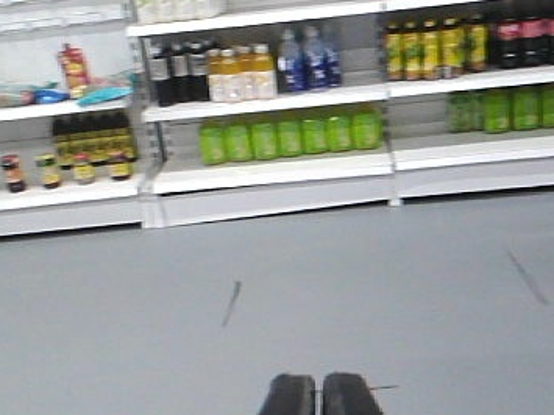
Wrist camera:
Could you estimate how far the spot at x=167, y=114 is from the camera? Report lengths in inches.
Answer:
113.3in
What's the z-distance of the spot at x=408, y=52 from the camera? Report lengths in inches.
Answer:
111.6in
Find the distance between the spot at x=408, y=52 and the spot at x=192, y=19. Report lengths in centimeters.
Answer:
78.4cm
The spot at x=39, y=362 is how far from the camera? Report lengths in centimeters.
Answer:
207.9cm
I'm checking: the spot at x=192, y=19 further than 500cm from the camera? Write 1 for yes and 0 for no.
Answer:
0
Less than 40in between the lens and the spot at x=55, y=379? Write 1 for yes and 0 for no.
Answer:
0
